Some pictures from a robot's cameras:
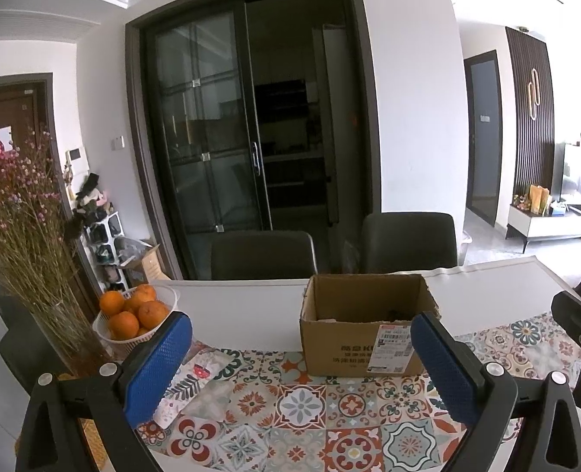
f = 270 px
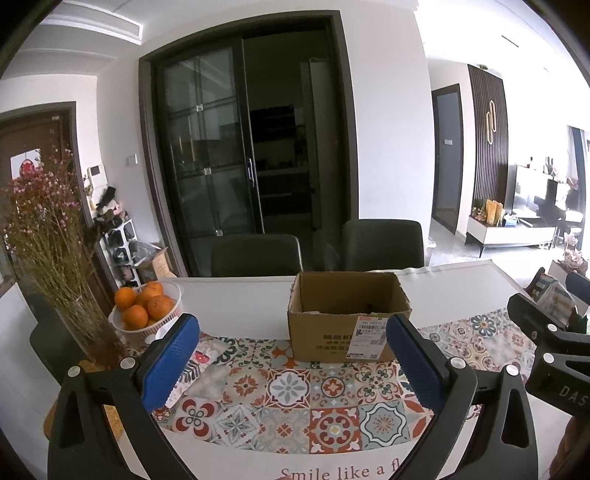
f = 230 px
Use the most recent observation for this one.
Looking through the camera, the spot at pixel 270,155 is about 3.06 m away.
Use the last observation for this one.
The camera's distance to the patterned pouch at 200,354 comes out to 0.44 m.
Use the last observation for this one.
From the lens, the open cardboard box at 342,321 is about 0.39 m away.
